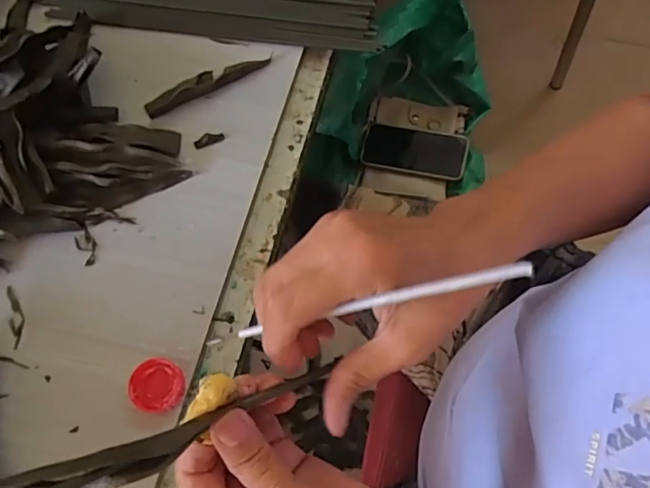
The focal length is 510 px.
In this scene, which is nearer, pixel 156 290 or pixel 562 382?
pixel 562 382

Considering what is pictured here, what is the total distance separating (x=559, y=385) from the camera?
269 mm

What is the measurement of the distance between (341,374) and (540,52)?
180.9cm

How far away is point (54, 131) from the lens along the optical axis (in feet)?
1.314

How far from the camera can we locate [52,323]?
1.138 feet

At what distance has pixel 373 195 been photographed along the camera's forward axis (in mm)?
577

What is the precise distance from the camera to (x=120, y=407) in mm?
324

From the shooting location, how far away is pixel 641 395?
22.5 cm

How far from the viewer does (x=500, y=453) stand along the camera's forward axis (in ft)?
1.001

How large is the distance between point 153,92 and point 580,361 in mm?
362

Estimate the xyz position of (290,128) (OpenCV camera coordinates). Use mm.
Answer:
(-28, -94, 416)

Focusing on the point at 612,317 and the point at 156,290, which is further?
the point at 156,290

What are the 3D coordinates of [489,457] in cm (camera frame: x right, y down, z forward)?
(10.2, 13.2, 31.8)

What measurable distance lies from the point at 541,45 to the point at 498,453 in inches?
68.78

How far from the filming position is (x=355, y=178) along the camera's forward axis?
853mm

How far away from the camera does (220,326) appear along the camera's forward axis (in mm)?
355

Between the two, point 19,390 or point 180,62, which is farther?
point 180,62

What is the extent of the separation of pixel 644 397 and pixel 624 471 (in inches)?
1.29

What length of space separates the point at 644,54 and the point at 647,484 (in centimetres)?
137.8

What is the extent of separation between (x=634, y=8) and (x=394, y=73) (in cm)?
97.9

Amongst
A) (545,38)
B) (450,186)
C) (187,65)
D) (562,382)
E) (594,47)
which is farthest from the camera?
(545,38)

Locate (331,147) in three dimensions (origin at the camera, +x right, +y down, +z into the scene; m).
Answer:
(0.010, -0.155, 0.827)

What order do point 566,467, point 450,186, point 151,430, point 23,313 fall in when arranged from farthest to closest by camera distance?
point 450,186
point 23,313
point 151,430
point 566,467
